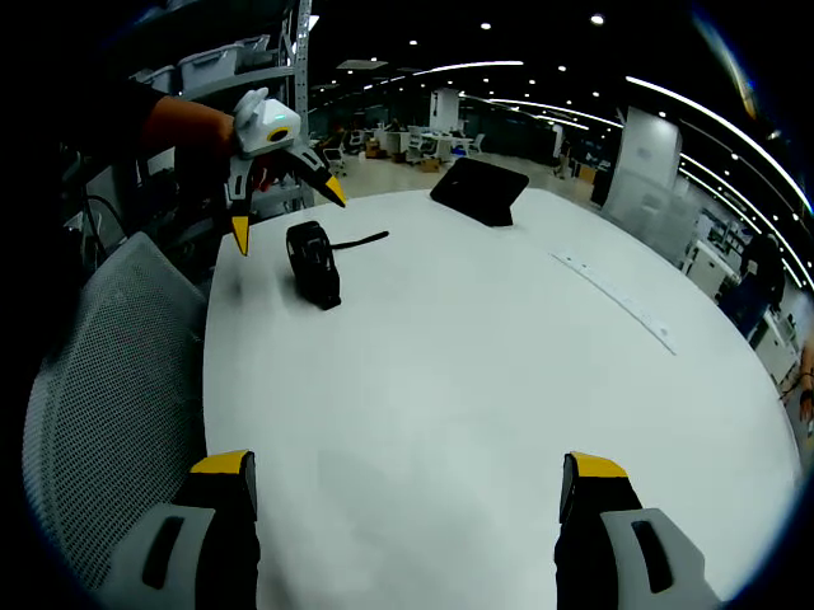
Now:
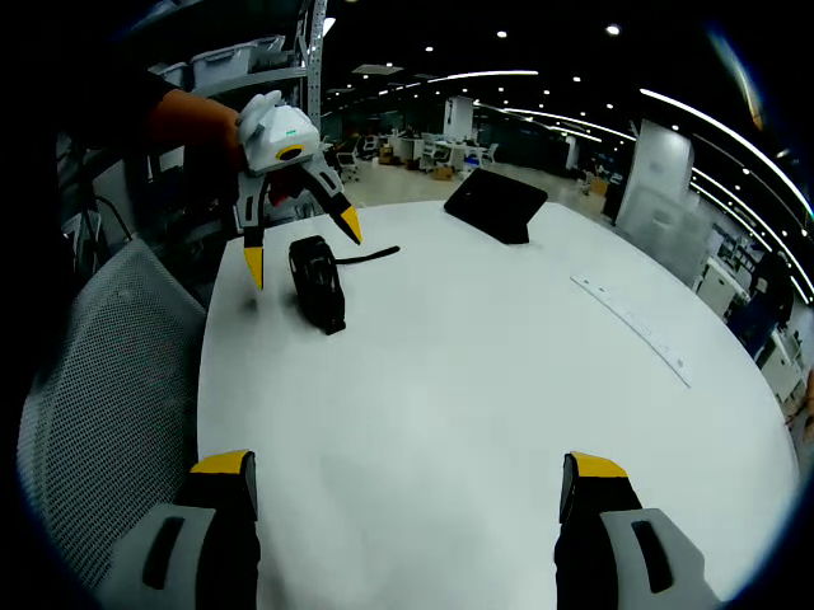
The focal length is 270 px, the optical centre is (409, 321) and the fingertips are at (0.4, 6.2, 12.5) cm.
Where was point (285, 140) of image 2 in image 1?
[275, 122]
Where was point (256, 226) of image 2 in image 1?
[244, 199]
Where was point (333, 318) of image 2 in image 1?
[329, 295]
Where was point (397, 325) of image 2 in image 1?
[389, 301]
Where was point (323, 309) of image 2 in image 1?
[319, 286]
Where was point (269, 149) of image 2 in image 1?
[261, 131]
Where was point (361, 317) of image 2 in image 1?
[356, 294]
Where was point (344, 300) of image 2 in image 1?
[339, 279]
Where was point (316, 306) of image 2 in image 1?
[312, 284]
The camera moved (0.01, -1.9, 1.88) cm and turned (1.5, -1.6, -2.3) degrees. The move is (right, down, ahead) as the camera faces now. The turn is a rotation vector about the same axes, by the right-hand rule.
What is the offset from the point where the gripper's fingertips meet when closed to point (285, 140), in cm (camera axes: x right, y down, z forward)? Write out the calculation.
Same point in image 1: (275, 122)
Lens distortion: too large to triangulate
Estimated depth ≈ 18.9 cm
Right of the camera ≈ -11.5 cm
Down from the camera ≈ -16.9 cm
From the fingertips = (right, down, depth) − fingertips = (-11.5, -16.9, 18.9) − (0.4, 6.2, 12.5) = (-11.9, -23.1, 6.4) cm
Between the fingers? no
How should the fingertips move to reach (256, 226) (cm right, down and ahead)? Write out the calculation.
Same point in image 1: (244, 199)
Lens distortion: too large to triangulate
Estimated depth ≈ 24.8 cm
Right of the camera ≈ -16.7 cm
Down from the camera ≈ -10.4 cm
From the fingertips = (right, down, depth) − fingertips = (-16.7, -10.4, 24.8) − (0.4, 6.2, 12.5) = (-17.1, -16.6, 12.3) cm
Between the fingers? no
